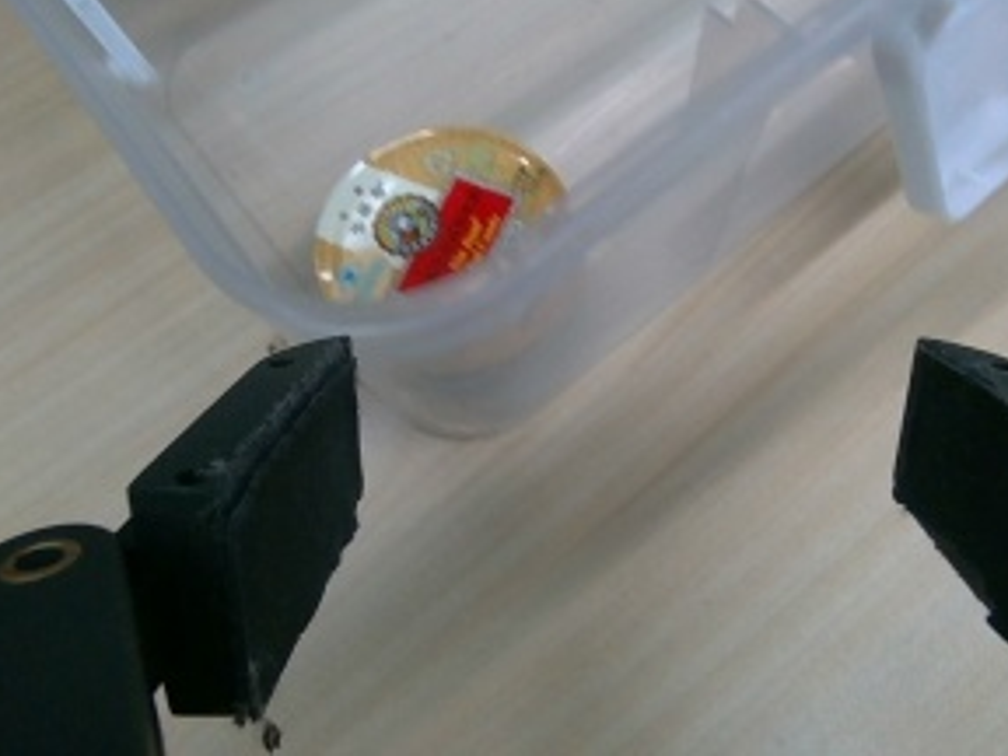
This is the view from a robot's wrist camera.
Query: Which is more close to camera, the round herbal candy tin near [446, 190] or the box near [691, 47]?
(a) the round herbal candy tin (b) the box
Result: (a)
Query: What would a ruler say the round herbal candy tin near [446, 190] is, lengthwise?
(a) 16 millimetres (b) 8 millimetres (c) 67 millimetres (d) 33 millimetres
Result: (c)
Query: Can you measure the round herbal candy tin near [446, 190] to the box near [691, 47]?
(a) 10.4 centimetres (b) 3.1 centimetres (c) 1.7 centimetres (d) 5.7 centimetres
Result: (a)
